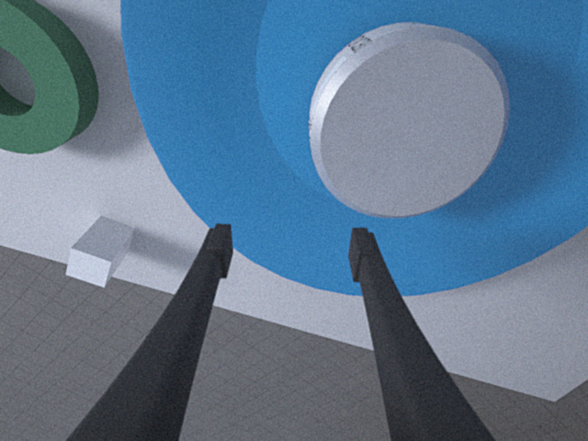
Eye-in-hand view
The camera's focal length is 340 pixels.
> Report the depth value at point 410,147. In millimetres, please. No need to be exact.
About 150 millimeters
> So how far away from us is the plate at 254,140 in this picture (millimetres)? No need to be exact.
About 183 millimeters
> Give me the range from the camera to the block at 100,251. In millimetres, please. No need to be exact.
About 196 millimeters
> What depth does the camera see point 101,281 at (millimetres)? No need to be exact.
About 202 millimeters
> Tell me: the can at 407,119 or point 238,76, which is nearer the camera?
The can at 407,119
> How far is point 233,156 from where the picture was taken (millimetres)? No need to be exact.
About 184 millimeters
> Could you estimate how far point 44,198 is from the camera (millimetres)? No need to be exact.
About 212 millimeters
